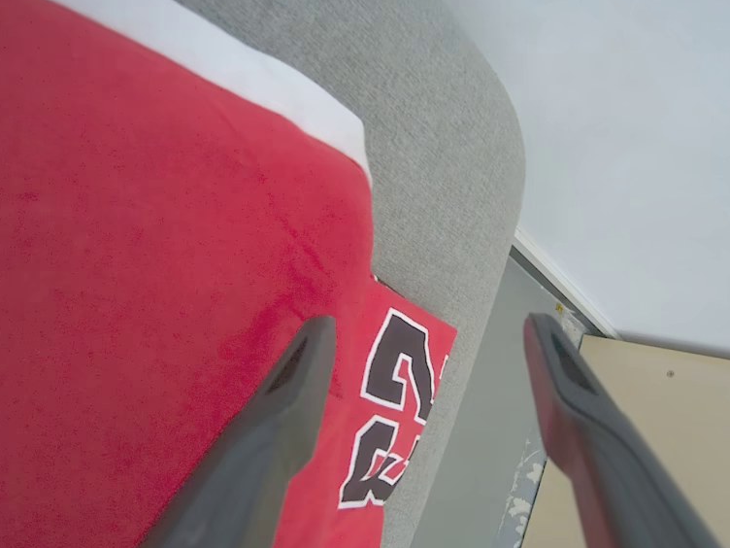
camera-to-point at column 631, row 264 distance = 23.5 in
camera-to-point at column 590, row 95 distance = 15.7 in
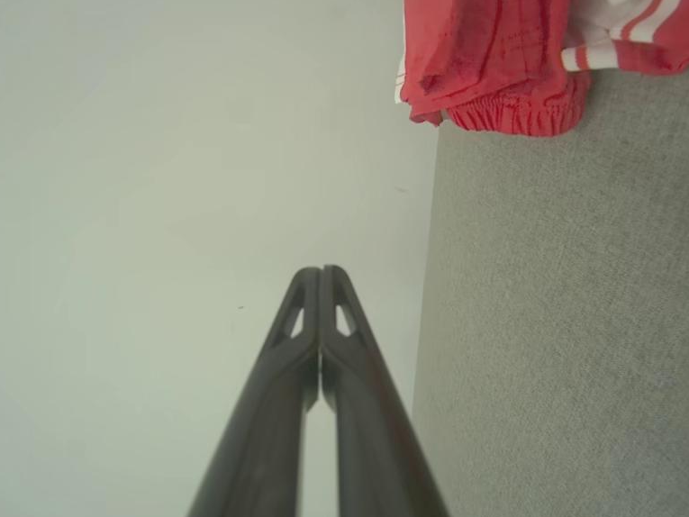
camera-to-point at column 300, row 235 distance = 24.6 in
camera-to-garment located at column 525, row 8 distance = 6.3 in
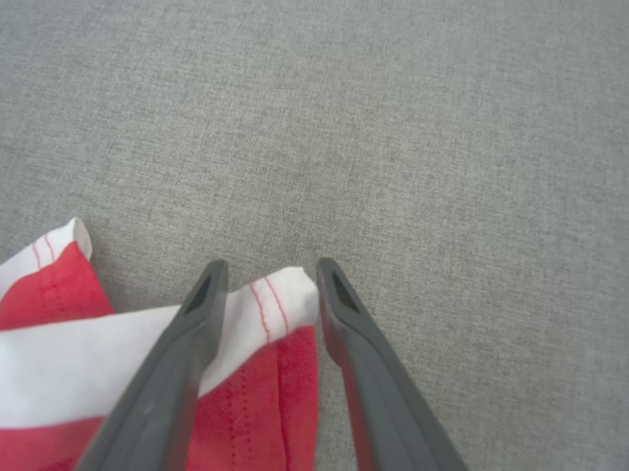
camera-to-point at column 478, row 306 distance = 4.6 in
camera-to-point at column 553, row 391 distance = 4.3 in
